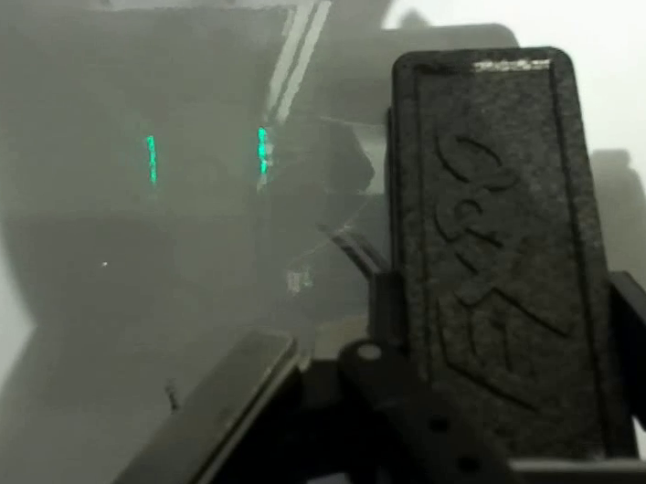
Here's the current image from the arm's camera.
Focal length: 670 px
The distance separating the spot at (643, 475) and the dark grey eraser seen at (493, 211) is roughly 85 mm.
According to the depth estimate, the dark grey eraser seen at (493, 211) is 164 mm from the camera.
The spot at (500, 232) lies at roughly 162 mm from the camera.
